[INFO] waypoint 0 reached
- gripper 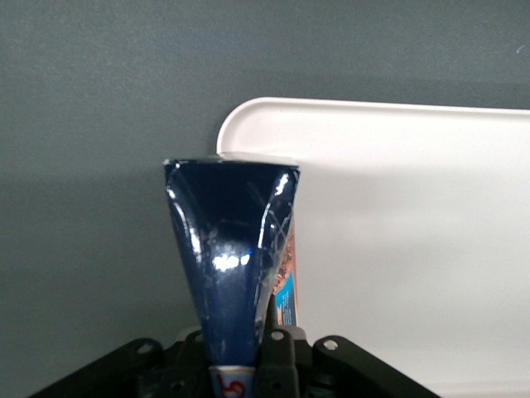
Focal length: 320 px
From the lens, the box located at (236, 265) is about 11.2 centimetres away.
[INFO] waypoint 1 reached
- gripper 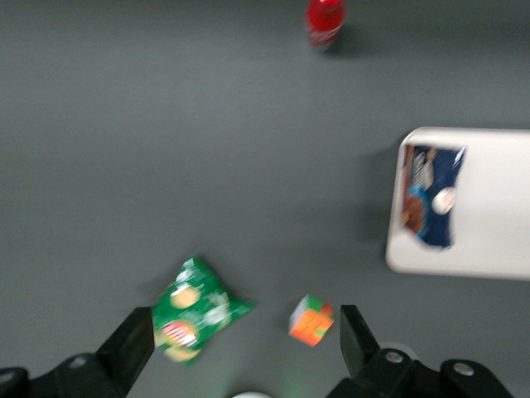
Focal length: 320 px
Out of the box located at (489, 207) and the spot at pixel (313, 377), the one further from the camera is the spot at pixel (313, 377).
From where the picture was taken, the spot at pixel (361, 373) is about 9.5 centimetres away.
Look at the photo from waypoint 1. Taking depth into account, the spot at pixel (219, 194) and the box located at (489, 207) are 45.9 centimetres apart.
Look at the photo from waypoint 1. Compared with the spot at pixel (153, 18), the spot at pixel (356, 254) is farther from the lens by 8.4 centimetres.
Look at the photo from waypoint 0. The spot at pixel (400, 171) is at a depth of 24.1 centimetres.
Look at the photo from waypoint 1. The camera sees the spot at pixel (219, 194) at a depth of 55.3 centimetres.
